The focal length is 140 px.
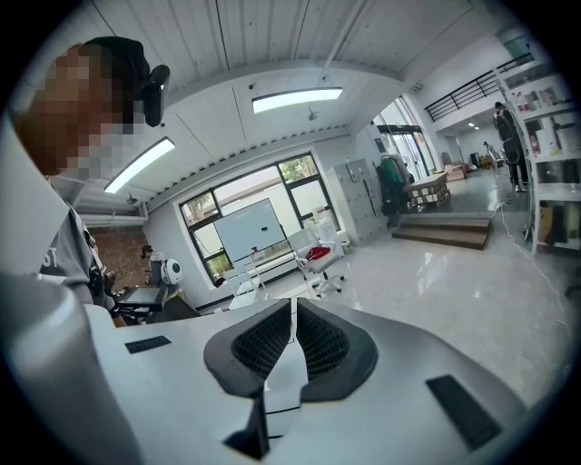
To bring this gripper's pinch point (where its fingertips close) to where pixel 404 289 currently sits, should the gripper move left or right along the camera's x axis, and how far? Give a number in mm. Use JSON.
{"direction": "right", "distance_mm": 1309}

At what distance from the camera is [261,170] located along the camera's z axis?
310.4cm

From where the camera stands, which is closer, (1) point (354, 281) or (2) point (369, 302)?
(2) point (369, 302)

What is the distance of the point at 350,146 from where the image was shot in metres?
3.094

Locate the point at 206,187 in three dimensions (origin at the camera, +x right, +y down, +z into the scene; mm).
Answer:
(-1927, -1011, 2758)

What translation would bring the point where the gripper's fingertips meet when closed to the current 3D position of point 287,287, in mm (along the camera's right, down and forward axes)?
(-62, 972, 2311)

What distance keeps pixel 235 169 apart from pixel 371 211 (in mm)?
3128

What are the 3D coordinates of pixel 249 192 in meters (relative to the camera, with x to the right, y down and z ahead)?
(-0.988, -0.918, 3.095)

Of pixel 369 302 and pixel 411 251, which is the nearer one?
pixel 369 302

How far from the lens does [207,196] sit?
2.914 m

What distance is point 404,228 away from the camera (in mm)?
2407

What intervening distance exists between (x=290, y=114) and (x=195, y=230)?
3169 millimetres

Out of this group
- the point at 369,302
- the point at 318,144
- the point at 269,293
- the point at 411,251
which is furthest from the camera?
the point at 318,144

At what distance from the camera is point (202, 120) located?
1.321 meters

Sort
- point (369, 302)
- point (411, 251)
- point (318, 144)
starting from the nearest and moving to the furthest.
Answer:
point (369, 302), point (411, 251), point (318, 144)

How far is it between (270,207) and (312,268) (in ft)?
4.714

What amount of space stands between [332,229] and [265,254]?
1.610 metres

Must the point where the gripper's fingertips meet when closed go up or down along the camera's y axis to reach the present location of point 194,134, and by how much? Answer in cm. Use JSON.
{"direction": "up", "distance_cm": 145.8}

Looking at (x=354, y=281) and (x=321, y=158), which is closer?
(x=354, y=281)

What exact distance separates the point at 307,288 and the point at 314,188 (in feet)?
7.720

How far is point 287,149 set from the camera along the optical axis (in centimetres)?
286.2

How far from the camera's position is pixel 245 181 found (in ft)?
10.073

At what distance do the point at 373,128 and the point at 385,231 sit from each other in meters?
3.116

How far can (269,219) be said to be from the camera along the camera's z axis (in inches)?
101.99

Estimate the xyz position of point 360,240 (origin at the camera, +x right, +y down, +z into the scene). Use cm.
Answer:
(150.5, 18.1, 276.5)

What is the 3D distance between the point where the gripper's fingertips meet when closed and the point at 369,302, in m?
1.706

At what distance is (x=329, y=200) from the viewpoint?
3.339 metres
